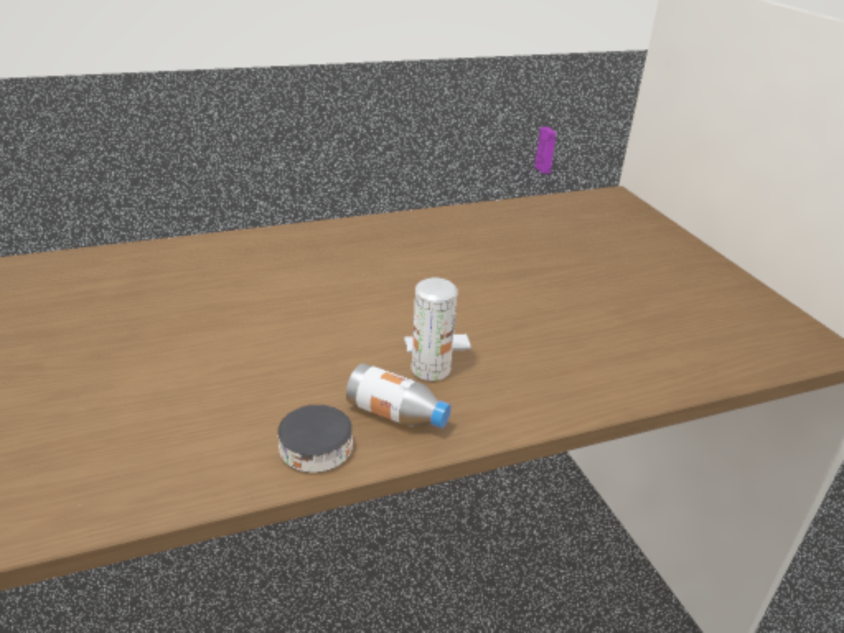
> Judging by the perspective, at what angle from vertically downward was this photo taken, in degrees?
approximately 57°
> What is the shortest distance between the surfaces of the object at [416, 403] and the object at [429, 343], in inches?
approximately 2 inches
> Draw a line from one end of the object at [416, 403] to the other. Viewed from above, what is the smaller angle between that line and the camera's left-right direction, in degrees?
approximately 27°
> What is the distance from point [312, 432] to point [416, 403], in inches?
approximately 5 inches
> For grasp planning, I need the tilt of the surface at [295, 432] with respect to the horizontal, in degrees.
approximately 0°
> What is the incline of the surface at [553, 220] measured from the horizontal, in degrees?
approximately 0°
